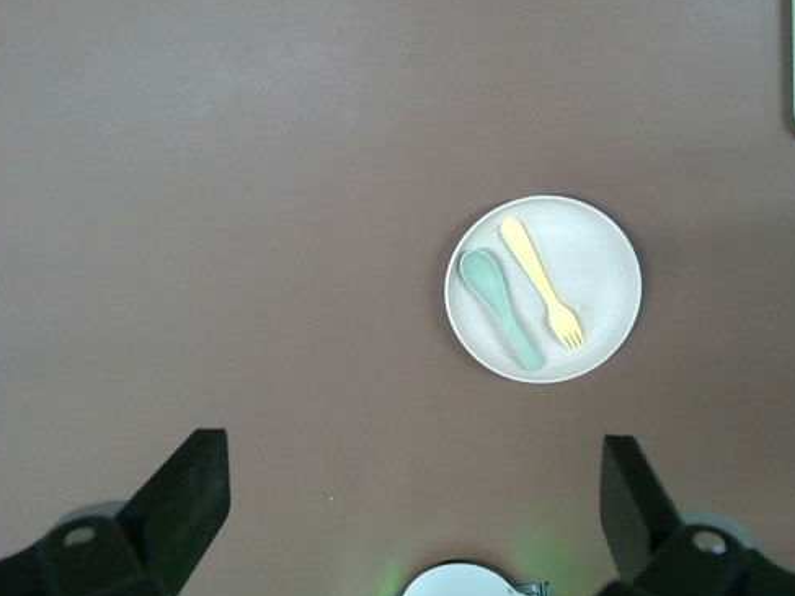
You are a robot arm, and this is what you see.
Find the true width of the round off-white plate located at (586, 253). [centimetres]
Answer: Maybe 20.3 cm.
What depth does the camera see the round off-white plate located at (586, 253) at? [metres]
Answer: It's about 0.656 m away.
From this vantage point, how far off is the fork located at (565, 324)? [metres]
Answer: 0.668 m or so.
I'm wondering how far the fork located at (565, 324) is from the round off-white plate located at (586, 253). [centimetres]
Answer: Roughly 7.8 cm.
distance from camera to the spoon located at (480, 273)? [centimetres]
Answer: The depth is 65.7 cm.
